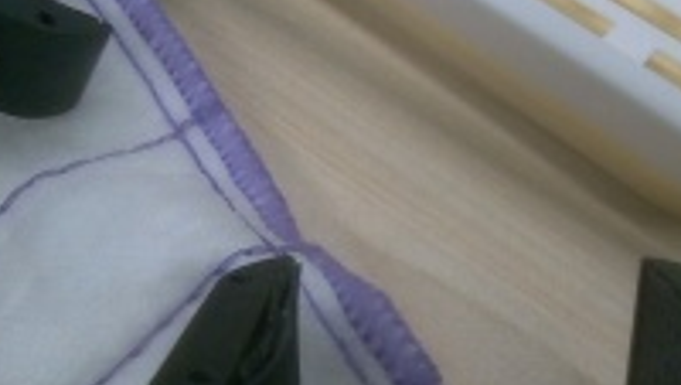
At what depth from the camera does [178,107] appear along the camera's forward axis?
0.536ft

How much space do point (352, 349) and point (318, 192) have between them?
4.4 centimetres

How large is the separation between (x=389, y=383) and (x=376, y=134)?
56 mm

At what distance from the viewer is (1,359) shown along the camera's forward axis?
144 mm

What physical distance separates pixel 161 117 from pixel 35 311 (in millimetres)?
48

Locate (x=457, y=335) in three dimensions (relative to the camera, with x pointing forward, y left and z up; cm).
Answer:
(13.5, -2.2, -2.7)

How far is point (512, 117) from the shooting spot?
0.154m

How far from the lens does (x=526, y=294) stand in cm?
13.6

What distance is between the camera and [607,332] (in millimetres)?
130

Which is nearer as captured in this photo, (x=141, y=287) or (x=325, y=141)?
(x=141, y=287)

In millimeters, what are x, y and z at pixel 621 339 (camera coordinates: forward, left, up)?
(130, -51, -27)

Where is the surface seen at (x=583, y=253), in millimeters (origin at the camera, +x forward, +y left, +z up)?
(138, -47, -12)

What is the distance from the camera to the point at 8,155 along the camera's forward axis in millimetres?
166

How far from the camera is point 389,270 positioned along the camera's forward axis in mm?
143

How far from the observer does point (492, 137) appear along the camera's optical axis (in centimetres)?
15.3

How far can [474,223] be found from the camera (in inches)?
5.70

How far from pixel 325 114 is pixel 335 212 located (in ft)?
0.078

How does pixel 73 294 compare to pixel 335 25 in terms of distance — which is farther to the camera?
pixel 335 25

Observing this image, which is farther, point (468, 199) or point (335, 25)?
point (335, 25)

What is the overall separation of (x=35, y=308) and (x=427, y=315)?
7.6cm

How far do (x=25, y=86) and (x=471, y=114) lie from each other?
89 mm
